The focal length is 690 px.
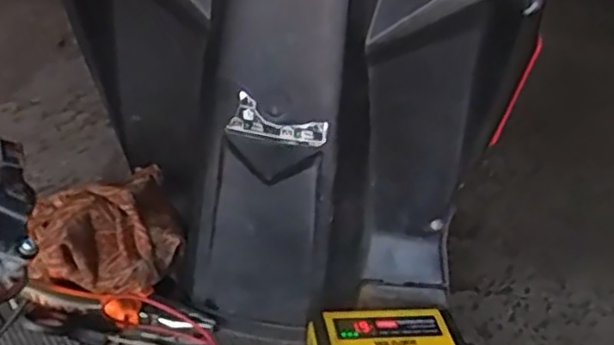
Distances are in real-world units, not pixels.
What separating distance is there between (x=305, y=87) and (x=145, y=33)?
0.16 m

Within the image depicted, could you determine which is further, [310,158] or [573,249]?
[573,249]

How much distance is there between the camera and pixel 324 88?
20.29 inches

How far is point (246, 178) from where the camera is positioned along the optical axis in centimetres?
55.3

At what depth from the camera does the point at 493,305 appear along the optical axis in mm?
1029

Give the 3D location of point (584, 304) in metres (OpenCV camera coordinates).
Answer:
(0.427, 0.204, 1.034)

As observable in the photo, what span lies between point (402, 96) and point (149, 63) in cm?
22.5

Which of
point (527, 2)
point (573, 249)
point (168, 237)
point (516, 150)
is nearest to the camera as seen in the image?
point (527, 2)

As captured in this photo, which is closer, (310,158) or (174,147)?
(310,158)

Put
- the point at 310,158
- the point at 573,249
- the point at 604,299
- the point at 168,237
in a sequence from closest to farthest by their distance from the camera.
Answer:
the point at 310,158
the point at 168,237
the point at 604,299
the point at 573,249

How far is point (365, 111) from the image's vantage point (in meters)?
0.56

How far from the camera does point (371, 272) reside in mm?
660

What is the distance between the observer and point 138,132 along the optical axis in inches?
25.06

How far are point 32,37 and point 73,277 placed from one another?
1368mm

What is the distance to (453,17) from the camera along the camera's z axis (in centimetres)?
49.9

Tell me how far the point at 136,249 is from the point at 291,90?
0.654 feet

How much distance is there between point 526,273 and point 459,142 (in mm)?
576

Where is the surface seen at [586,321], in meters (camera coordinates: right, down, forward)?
(0.423, 0.225, 1.016)

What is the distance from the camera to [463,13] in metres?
0.49

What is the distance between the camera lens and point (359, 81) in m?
0.53

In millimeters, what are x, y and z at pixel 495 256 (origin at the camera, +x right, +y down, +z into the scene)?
(310, 138, 1112)

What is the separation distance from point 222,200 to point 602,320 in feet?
2.35

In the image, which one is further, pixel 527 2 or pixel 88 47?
pixel 88 47
